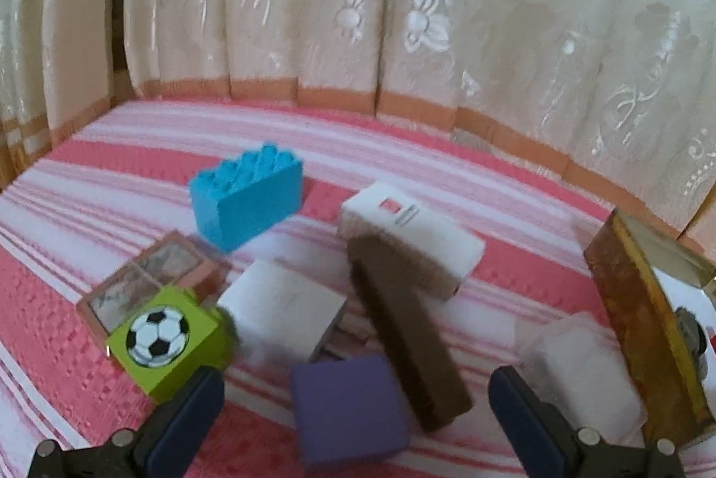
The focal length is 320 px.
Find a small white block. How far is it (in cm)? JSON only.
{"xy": [284, 315], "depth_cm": 12.9}
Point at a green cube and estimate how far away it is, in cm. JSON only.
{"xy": [170, 336], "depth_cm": 10.2}
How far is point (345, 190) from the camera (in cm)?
23.3
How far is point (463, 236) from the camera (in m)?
0.175
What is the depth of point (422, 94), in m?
0.304
